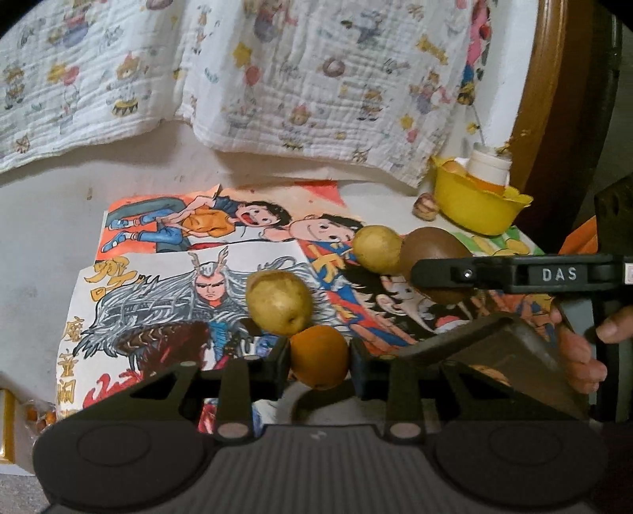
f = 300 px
[request] Compute the depth of the drawings at x=166, y=308 in camera coordinates. (in millimeters) Answer in a sentence.
[reply] In this image, the depth of the drawings at x=166, y=308 is roughly 229 mm.
[request] Find the distance between point x=515, y=228 and the camera. (in millimeters) Answer in a sentence.
[reply] The distance from the camera to point x=515, y=228 is 548 mm.
[request] I'd like to know the distance between the drawings at x=166, y=308 and point x=226, y=53. (in millimeters) Answer in a sentence.
[reply] distance from the drawings at x=166, y=308 to point x=226, y=53 is roughly 279 mm
[request] what depth is point x=171, y=116 at
(in millimeters) Answer in a sentence.
[reply] Point x=171, y=116 sits 315 mm from the camera.
[request] Could you estimate how far point x=506, y=310 is from the camera? (in millimeters) Answer in a sentence.
[reply] In camera coordinates, point x=506, y=310 has a depth of 320 mm.
[request] what is distance between point x=565, y=250 and point x=203, y=256
(in millimeters) Answer in a sentence.
[reply] Taking depth into account, point x=565, y=250 and point x=203, y=256 are 858 mm apart.
[request] How far away from the viewer does point x=171, y=261 sit? (in millimeters) Answer in a sentence.
[reply] Measured from the camera, point x=171, y=261 is 281 mm away.
